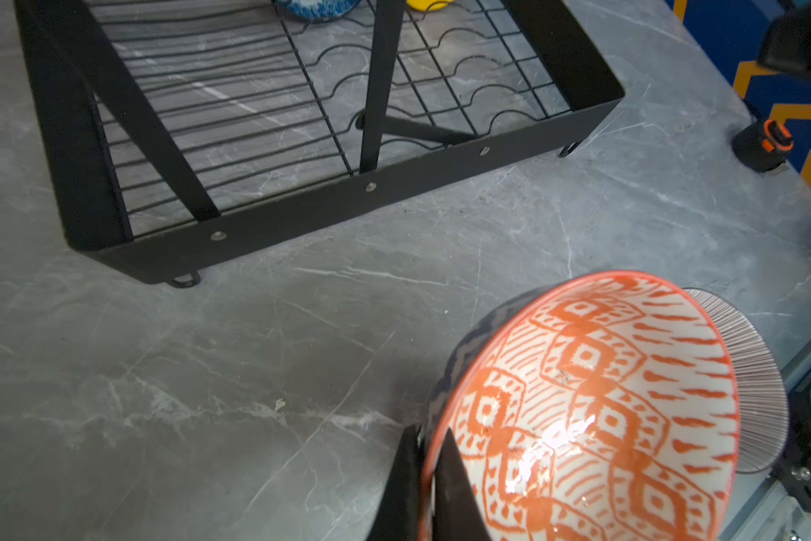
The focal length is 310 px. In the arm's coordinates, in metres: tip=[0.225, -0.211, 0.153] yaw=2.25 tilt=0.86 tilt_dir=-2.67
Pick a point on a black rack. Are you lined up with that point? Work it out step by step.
Black rack: at (221, 115)
Spot straight below the gripper: (378, 417)
Error right in the picture: about -0.145 m
Error up in the picture: about 0.224 m
Picture right, in the arm's axes = (cos(yaw), sin(yaw)) = (cos(2.25), sin(2.25)) = (-0.628, 0.778)
Picture up, in the arm's axes = (-sin(yaw), cos(yaw)) = (-0.778, -0.628)
Move = error right * picture right + error up * picture up = -0.145 * (-0.628, 0.778) + 0.224 * (-0.778, -0.628) = (-0.083, -0.253) m
Target = tip + move = (0.225, -0.211) + (-0.083, -0.253) = (0.142, -0.464) m
Distance to move = sqrt((-0.083)^2 + (-0.253)^2) = 0.266 m
Lined up (within 0.02 m)? 0.266 >= 0.02, so no
